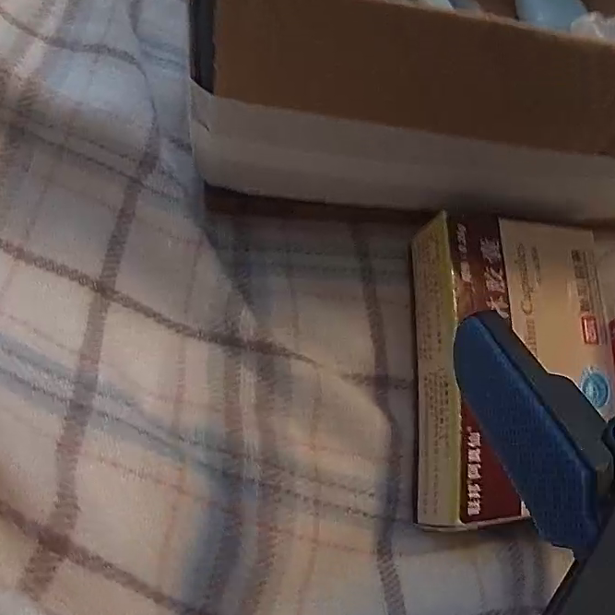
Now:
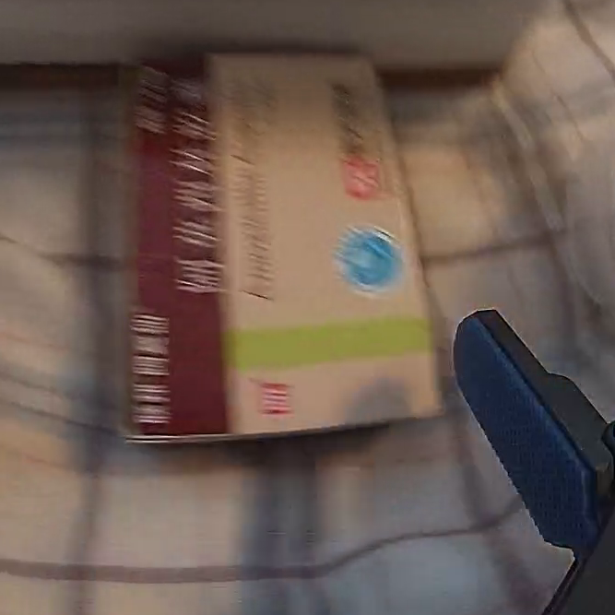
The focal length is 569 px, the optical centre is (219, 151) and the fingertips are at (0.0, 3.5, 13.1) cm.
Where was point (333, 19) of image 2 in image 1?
[559, 186]
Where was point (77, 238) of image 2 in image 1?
[370, 361]
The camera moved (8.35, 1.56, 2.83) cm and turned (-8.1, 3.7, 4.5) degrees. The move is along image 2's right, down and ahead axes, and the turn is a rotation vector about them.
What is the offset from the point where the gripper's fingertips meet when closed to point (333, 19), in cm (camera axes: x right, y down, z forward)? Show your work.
In image 1: (559, 186)
Lens distortion: too large to triangulate
Depth ≈ 15.5 cm
Right of the camera = (x - centre x) × depth / focal length = (333 - 219) × 15.5 / 569 = 3.1 cm
Down from the camera = (y - centre y) × depth / focal length = (19 - 151) × 15.5 / 569 = -3.6 cm
Offset = (right, down, depth) - fingertips = (3.1, -3.6, 15.5) - (0.0, 3.5, 13.1) = (3.1, -7.1, 2.4) cm
Would the fingertips close on that exact spot? no
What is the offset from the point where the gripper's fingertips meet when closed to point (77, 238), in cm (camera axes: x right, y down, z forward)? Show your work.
In image 1: (370, 361)
Lens distortion: noticeable, but triangulation still works here
Without the rotation = (370, 361) rotated by (8.1, -3.7, -4.5) degrees = (338, 261)
Disparity in x = 338 - 77 = 261 px
Pixels from centre = 338 - 219 = 119 px
Depth = (focal length × move right - pixels from centre × move ahead) / disparity = (569 × 8.35 - 119 × 2.83) / 261 = (4751.15 - 336.77) / 261 = 4414.38 / 261 = 16.9 cm
Right of the camera = (x - centre x) × depth / focal length = (77 - 219) × 16.9 / 569 = -4.2 cm
Down from the camera = (y - centre y) × depth / focal length = (238 - 151) × 16.9 / 569 = 2.6 cm
Offset = (right, down, depth) - fingertips = (-4.2, 2.6, 16.9) - (0.0, 3.5, 13.1) = (-4.2, -0.9, 3.8) cm
Would the fingertips close on that exact spot? no
